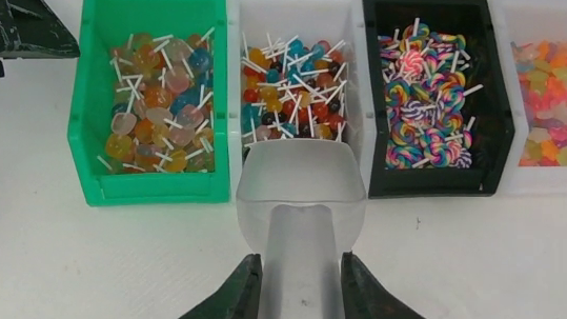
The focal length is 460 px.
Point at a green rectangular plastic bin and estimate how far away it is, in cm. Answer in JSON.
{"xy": [121, 11], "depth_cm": 39.6}
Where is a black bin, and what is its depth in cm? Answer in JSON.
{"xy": [456, 15], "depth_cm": 42.6}
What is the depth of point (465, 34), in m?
0.441
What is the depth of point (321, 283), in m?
0.126
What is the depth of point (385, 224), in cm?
42.8
